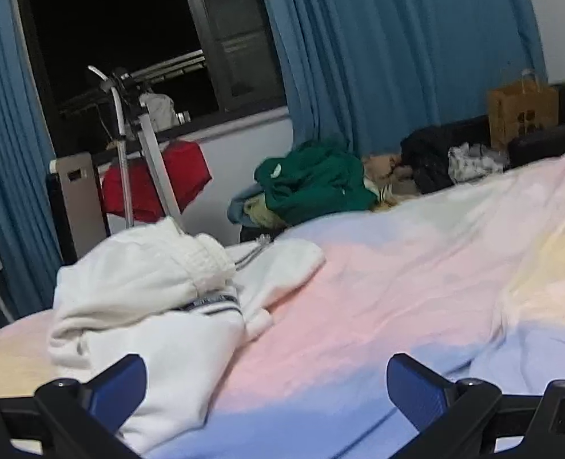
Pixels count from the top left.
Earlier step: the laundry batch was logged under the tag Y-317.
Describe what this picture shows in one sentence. A robot's or hand-held gripper's view of a bed with a pastel-coloured sheet, with a crumpled white garment lying on it and piles of clothes, a window and blue curtains behind.
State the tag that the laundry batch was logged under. Y-317
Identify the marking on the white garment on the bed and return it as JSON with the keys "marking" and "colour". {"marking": "stripes", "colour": "dark"}
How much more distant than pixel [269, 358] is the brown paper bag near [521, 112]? Looks like 1.19 metres.
